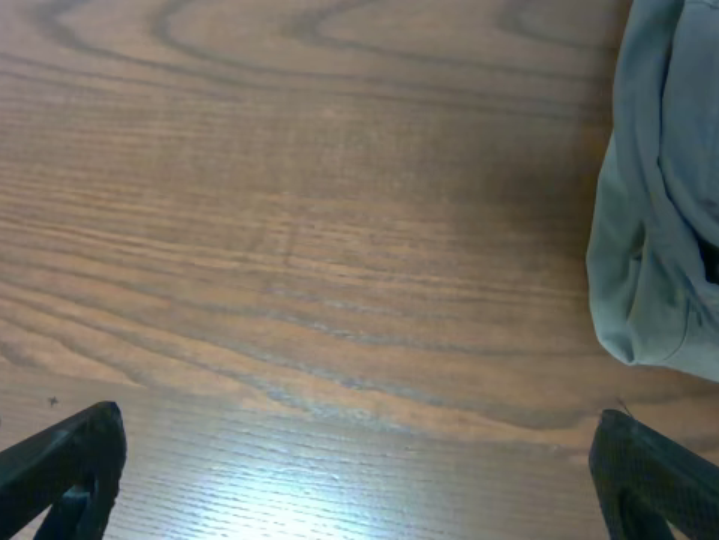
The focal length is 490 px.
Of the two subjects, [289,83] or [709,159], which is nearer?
[709,159]

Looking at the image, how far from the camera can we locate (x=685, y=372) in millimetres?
252

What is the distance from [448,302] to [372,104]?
13.3 centimetres

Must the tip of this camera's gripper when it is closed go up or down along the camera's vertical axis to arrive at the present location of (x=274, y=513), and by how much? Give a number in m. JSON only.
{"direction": "down", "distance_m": 0.099}

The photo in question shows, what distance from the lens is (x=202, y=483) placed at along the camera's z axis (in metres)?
0.28

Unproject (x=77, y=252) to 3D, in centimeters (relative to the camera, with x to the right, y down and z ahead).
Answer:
(-18.4, -1.1, 31.4)

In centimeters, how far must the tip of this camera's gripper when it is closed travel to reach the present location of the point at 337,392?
18.3

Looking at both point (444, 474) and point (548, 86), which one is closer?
point (444, 474)

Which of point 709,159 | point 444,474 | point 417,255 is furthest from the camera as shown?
point 417,255

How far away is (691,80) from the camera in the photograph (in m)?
0.22

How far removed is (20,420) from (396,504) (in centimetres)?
23.4

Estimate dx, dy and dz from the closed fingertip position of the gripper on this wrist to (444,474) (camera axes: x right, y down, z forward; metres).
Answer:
(0.046, 0.074, 0.163)

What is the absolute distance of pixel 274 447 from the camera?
27.3 cm

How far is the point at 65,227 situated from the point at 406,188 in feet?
0.74

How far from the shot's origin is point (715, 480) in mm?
67

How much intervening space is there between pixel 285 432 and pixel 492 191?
0.18 m

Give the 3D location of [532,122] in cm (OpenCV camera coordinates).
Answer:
(10.3, -8.8, 28.9)

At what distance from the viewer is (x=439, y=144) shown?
294 mm

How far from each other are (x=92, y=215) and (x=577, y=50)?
0.33 m

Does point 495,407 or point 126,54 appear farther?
point 126,54

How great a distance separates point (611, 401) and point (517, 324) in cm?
6.1

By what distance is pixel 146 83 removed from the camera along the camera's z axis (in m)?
0.33

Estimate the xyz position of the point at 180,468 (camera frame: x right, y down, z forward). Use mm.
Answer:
(-103, 114, 278)

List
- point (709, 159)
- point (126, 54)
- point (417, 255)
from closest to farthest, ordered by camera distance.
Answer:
point (709, 159) → point (417, 255) → point (126, 54)

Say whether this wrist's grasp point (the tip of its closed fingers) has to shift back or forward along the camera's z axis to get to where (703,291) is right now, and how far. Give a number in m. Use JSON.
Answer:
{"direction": "forward", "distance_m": 0.096}

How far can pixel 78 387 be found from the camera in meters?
0.30

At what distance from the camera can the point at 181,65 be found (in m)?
0.33
